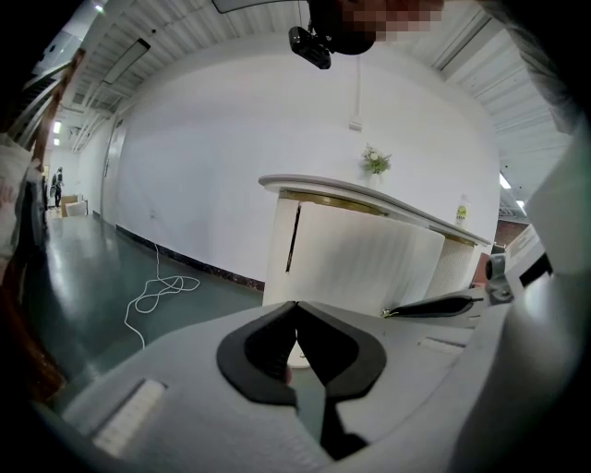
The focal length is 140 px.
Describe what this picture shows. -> A wide-angle view past a gripper's black jaws shows a white cabinet with a small plant on top, standing by a white wall in a room with a green floor and a loose white cable.
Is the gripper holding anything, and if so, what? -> Nothing that can be clearly seen
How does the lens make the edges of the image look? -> Curved, with dark corners
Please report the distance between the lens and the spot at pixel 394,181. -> I'd say 806 millimeters.
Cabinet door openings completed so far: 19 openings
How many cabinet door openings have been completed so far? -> So far, 19 openings have been completed.
